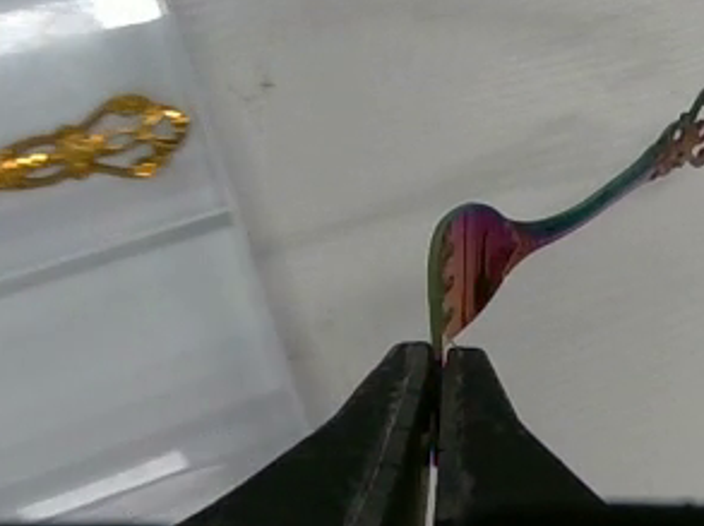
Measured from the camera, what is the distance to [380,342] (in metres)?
0.33

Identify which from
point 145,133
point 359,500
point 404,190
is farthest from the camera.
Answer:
point 404,190

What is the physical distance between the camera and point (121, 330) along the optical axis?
0.31 meters

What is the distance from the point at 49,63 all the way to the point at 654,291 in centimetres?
22.2

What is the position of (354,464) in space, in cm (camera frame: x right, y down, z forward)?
(0.0, 2.0, 9.5)

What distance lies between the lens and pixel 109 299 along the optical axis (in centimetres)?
30.7

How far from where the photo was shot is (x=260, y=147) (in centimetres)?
31.4

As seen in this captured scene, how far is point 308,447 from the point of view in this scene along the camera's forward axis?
0.10 m

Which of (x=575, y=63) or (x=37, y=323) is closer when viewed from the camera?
(x=37, y=323)

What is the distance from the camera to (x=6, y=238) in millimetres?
300

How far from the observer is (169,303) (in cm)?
31.0

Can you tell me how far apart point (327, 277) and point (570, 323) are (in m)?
0.09

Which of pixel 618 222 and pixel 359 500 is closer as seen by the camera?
pixel 359 500

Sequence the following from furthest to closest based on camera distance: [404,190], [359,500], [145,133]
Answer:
[404,190] → [145,133] → [359,500]

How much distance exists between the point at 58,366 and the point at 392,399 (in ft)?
0.70

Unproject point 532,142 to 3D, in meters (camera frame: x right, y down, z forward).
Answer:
(0.064, -0.043, 0.330)

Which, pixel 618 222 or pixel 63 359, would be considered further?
pixel 618 222

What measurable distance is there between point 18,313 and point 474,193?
0.15 m

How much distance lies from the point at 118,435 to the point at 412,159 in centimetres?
13.2

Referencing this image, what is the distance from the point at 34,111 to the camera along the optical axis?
0.30 m

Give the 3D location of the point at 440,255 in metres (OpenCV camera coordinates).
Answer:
(0.017, -0.001, 0.177)

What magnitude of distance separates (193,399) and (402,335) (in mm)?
73

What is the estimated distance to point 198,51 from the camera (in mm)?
308
